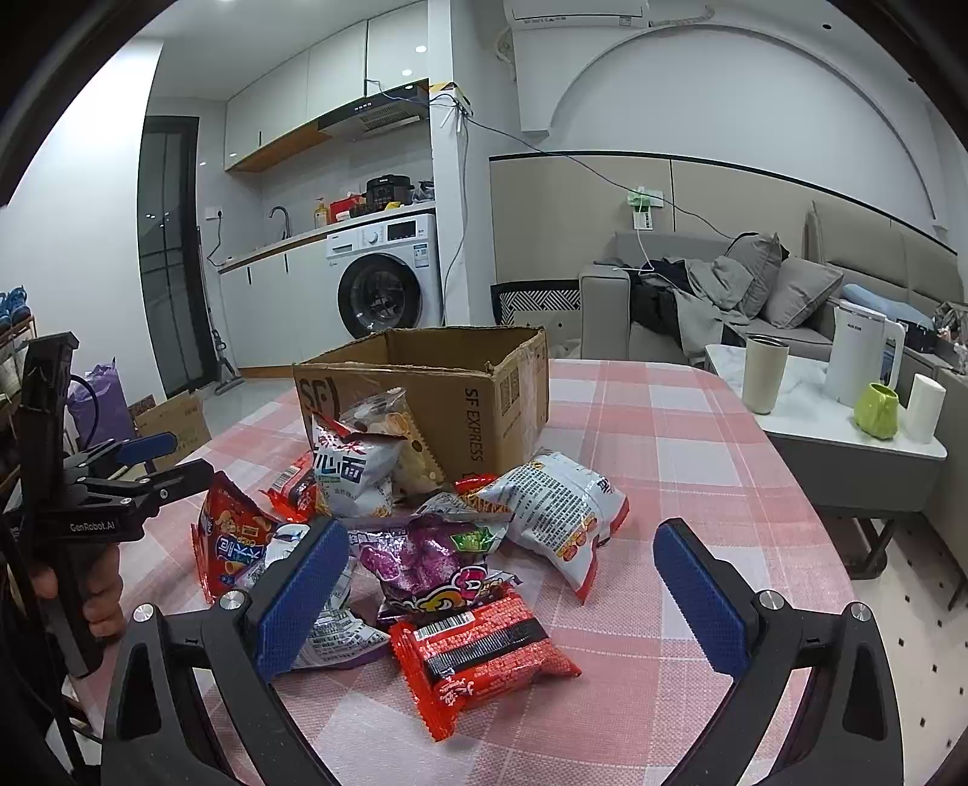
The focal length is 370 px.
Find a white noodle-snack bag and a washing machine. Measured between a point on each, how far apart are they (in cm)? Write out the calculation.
White noodle-snack bag: pixel (566, 508), depth ~ 20.1 cm
Washing machine: pixel (388, 263), depth ~ 164.7 cm
Gap across the image ~ 100.7 cm
Depth gap = 164.7 - 20.1 = 144.6 cm
Distance = sqrt(gap across the image**2 + depth gap**2) = sqrt(100.7**2 + 144.6**2) = 176.2 cm
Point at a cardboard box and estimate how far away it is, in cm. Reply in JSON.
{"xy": [475, 386], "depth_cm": 22.2}
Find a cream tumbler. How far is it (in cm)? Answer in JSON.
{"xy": [764, 353], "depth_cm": 50.5}
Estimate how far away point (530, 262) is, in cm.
205.9
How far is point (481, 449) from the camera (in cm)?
24.1
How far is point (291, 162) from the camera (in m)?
2.032
